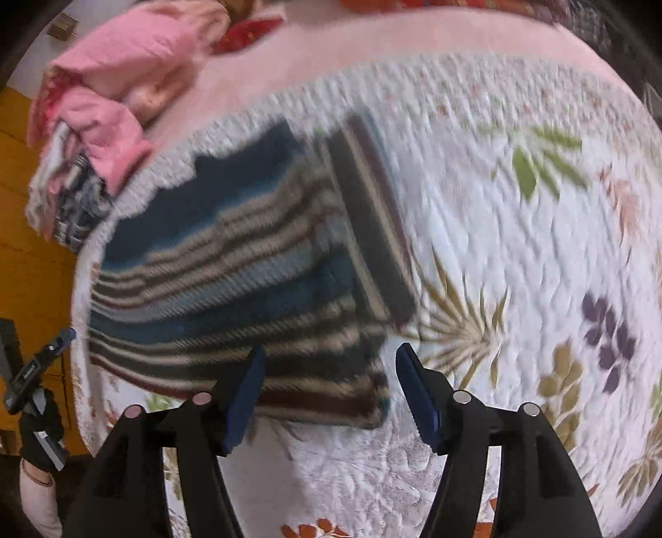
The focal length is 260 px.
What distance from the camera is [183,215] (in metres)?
0.263

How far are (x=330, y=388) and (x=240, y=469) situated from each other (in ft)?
0.453

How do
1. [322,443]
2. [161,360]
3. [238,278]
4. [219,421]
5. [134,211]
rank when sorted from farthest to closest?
1. [134,211]
2. [161,360]
3. [238,278]
4. [322,443]
5. [219,421]

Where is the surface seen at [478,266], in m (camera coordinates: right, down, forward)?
(0.101, -0.010, 0.153)

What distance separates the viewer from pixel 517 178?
0.150 metres

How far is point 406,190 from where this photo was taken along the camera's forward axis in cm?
18.3

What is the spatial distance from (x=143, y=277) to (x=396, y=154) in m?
0.318

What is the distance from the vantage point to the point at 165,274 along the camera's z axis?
238mm

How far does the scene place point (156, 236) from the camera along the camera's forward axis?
271mm

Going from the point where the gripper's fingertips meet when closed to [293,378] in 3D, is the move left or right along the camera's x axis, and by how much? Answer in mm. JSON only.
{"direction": "left", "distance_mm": 27}

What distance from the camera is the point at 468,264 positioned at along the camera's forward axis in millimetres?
156

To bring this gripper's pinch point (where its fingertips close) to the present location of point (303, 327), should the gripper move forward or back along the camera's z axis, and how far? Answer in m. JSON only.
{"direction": "forward", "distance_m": 0.043}

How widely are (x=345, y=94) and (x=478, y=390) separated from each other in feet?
1.032

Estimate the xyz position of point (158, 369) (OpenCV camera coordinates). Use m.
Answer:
(-0.201, 0.103, 0.232)

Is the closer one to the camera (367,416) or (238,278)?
(367,416)

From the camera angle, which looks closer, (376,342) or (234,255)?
(376,342)

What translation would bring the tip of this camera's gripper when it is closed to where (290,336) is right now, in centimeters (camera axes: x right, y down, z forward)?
(-3.0, 0.3, 4.6)

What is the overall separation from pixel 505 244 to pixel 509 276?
0.023m

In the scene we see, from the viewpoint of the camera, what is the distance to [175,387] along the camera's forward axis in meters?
0.218

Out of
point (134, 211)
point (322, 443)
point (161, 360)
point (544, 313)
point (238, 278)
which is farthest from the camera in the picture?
point (134, 211)

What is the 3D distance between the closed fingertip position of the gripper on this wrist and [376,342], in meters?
0.039

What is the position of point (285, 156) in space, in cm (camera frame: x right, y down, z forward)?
(-4.1, -11.2, 20.5)

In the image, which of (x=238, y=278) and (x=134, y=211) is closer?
(x=238, y=278)

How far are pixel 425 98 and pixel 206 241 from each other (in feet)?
0.863

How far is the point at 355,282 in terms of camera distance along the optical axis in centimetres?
15.8

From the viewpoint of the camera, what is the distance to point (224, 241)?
21.5cm

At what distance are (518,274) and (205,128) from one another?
0.461 metres
